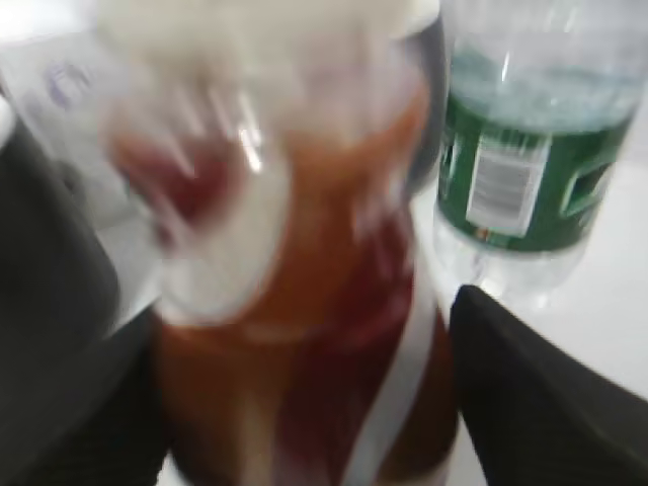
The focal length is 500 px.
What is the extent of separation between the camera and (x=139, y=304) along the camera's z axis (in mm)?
201

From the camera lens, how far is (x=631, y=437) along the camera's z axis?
2.48 inches

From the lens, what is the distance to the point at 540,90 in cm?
14.1

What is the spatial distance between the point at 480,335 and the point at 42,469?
0.077 metres

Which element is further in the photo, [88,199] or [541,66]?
[88,199]

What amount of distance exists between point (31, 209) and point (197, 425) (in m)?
0.110

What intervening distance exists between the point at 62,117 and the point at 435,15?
15.8cm

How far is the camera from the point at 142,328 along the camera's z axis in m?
0.098

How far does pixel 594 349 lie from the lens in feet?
0.567

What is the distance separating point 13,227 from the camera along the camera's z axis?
144 mm

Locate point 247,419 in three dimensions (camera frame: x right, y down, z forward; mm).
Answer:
(-11, 27, 69)

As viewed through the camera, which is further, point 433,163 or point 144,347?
point 433,163

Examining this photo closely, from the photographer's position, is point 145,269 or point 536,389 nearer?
point 536,389

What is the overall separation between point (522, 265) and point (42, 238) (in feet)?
0.524

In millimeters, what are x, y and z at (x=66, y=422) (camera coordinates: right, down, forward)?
(-36, 27, 69)

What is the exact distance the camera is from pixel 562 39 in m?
0.135

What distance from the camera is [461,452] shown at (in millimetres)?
149
